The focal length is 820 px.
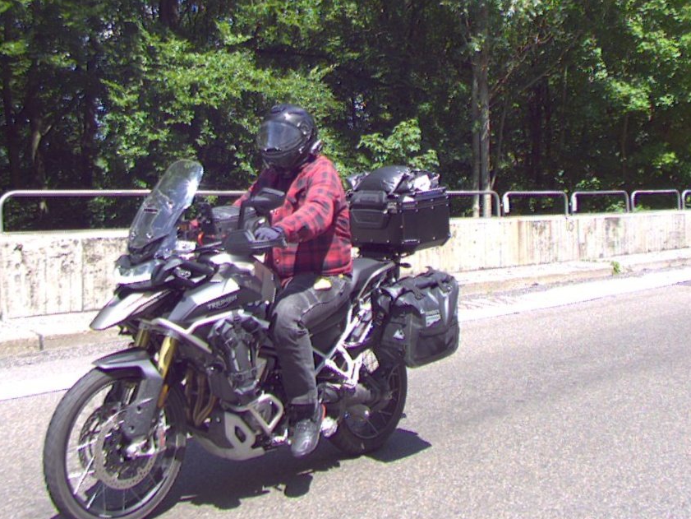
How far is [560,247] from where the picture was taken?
13677mm

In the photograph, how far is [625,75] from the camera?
75.0 feet

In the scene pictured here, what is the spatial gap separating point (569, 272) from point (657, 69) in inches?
505

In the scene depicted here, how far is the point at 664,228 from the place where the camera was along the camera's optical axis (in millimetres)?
16243

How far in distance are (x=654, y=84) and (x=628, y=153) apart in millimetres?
3373

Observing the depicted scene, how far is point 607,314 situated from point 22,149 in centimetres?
1826

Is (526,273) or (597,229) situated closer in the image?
(526,273)

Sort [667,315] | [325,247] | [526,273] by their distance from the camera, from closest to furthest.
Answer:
[325,247] → [667,315] → [526,273]

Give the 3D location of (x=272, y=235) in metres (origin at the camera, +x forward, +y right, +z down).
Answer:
(3.63, -0.33, -0.11)

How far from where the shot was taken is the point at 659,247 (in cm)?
1600

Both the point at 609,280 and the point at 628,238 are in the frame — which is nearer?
the point at 609,280

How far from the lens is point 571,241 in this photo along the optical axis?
1391cm

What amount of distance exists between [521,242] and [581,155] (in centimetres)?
1353

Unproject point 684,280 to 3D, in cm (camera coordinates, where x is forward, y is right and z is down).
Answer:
(1245, 473, 23)

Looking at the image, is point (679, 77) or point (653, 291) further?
point (679, 77)

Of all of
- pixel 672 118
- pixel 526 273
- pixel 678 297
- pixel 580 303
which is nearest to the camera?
pixel 580 303

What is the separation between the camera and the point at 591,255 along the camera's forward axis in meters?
14.1

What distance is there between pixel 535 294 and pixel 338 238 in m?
6.99

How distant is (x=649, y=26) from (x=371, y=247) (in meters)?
20.7

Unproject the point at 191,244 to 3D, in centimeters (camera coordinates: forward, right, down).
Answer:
(358, -69, -6)

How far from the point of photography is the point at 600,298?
1051cm

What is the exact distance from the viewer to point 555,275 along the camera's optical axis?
12.1m

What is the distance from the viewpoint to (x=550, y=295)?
1067cm
